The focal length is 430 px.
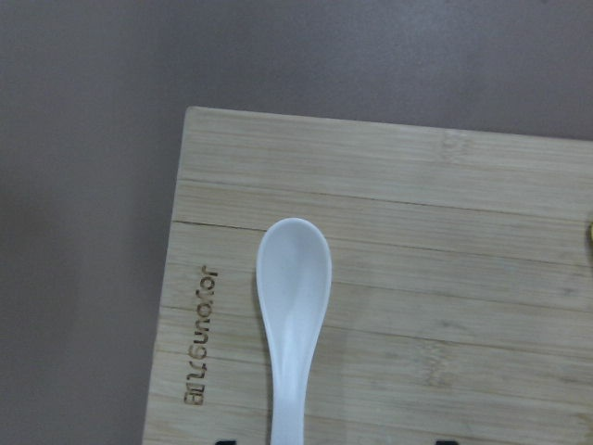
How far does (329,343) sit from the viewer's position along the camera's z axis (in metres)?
0.216

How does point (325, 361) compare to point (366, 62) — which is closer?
point (325, 361)

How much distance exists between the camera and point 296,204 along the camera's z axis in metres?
0.224

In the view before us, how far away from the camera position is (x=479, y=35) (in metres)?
0.241

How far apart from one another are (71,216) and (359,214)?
162mm

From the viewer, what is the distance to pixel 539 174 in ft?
0.715

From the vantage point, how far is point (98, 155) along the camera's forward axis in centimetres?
24.6

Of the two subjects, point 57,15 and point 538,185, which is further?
point 57,15

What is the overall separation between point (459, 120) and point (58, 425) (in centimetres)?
27.6

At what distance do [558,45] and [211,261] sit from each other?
0.739 feet

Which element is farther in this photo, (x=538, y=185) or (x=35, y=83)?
(x=35, y=83)

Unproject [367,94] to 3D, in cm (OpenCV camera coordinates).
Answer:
(3.9, -7.2, 24.1)

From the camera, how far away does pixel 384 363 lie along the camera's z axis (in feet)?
0.702

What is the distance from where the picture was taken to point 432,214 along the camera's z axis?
21.9 cm

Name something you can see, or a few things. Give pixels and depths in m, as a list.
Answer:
- handle [289,407]: 0.199 m

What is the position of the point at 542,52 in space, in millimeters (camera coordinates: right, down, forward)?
(137, -94, 239)

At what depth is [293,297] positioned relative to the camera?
207 millimetres

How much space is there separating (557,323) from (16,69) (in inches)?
12.97
